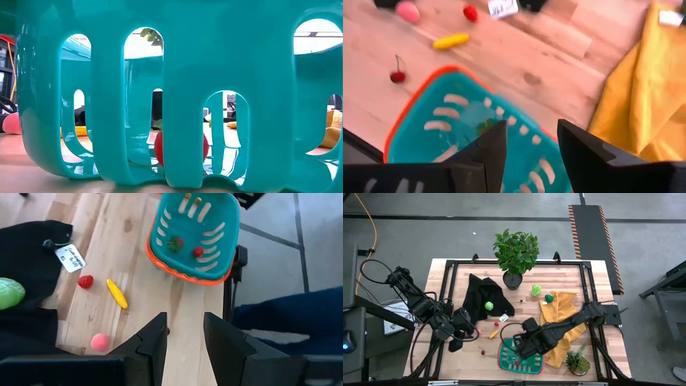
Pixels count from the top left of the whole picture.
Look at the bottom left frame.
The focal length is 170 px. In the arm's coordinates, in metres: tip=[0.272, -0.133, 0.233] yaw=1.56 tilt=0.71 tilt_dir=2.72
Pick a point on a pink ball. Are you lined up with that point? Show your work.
Pink ball: pixel (100, 342)
Going straight down, the gripper lands at: (137, 336)
Error right in the picture: about -0.064 m
Error up in the picture: about -0.011 m
Picture right, in the arm's axes = (cos(yaw), sin(yaw)) = (cos(1.56), sin(1.56)) = (0.011, 1.000)
Picture up, in the arm's axes = (-sin(yaw), cos(yaw)) = (-1.000, 0.011)
Move = error right * picture right + error up * picture up = -0.064 * (0.011, 1.000) + (-0.011) * (-1.000, 0.011) = (0.010, -0.064) m
New position = tip + move = (0.272, -0.133) + (0.010, -0.064) = (0.282, -0.197) m
Length of the move = sqrt(0.010^2 + (-0.064)^2) = 0.065 m
Lined up (within 0.02 m)? 0.065 >= 0.02, so no
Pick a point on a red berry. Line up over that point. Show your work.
Red berry: pixel (86, 281)
Going straight down, the gripper lands at: (137, 336)
Error right in the picture: about -0.101 m
Error up in the picture: about 0.097 m
Picture right, in the arm's axes = (cos(yaw), sin(yaw)) = (cos(1.56), sin(1.56)) = (0.011, 1.000)
Picture up, in the arm's axes = (-sin(yaw), cos(yaw)) = (-1.000, 0.011)
Move = error right * picture right + error up * picture up = -0.101 * (0.011, 1.000) + 0.097 * (-1.000, 0.011) = (-0.098, -0.100) m
New position = tip + move = (0.272, -0.133) + (-0.098, -0.100) = (0.174, -0.233) m
Length of the move = sqrt((-0.098)^2 + (-0.100)^2) = 0.140 m
Lined up before the move (within 0.02 m)? 0.140 >= 0.02, so no
